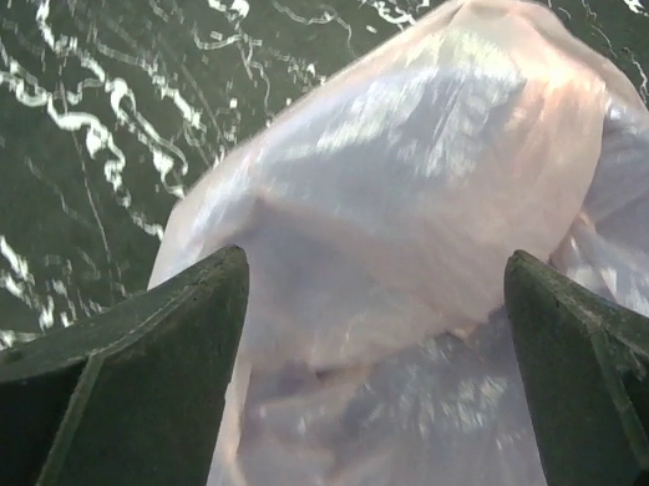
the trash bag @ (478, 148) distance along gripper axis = 6.8 centimeters
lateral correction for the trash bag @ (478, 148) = right
